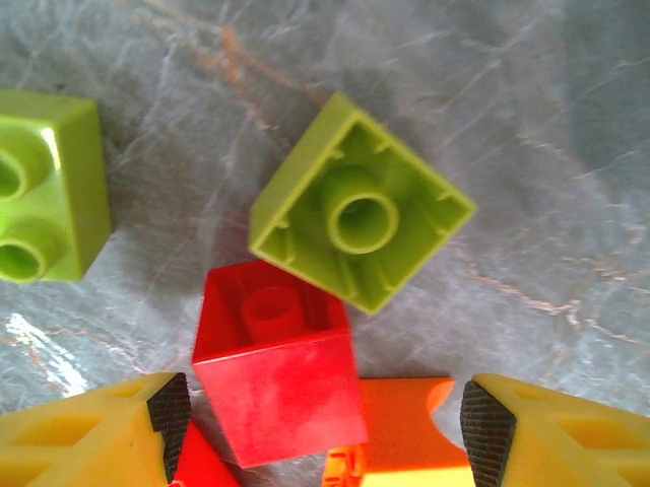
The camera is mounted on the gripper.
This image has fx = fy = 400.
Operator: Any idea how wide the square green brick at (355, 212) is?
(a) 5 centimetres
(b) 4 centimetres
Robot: (b) 4 centimetres
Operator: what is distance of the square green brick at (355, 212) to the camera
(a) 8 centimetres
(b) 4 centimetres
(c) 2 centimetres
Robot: (a) 8 centimetres
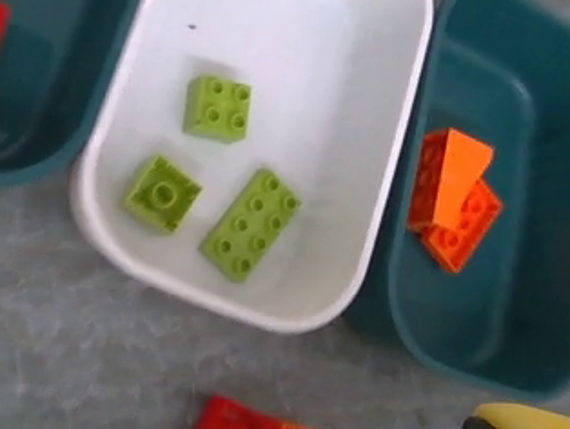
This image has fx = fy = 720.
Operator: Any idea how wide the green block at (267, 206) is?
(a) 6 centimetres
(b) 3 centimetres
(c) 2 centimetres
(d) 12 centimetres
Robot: (b) 3 centimetres
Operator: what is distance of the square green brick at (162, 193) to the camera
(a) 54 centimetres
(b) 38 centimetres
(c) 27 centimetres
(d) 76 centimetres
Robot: (b) 38 centimetres
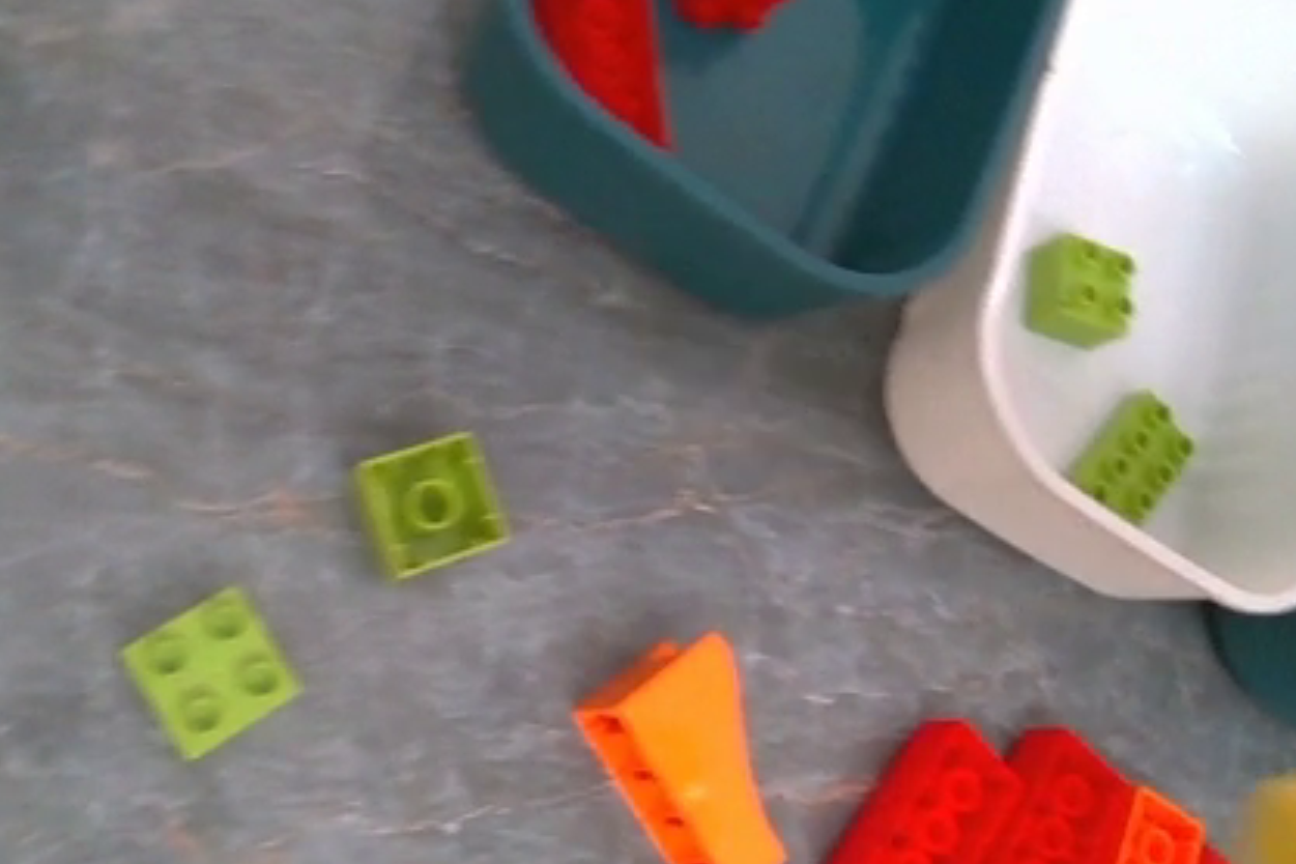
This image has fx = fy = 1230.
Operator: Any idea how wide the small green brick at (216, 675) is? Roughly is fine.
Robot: 3 centimetres.
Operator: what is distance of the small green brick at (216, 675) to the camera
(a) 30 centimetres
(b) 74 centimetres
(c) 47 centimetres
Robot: (a) 30 centimetres
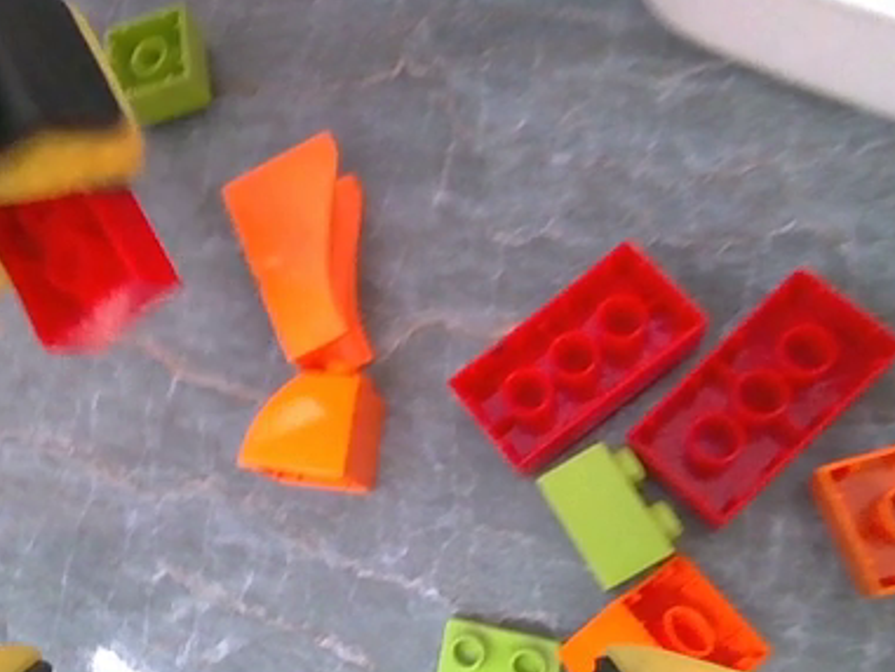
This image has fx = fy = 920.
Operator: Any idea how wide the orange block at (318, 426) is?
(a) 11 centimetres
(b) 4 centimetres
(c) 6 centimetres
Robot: (b) 4 centimetres
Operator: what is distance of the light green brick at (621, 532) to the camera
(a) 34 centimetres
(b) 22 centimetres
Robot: (b) 22 centimetres
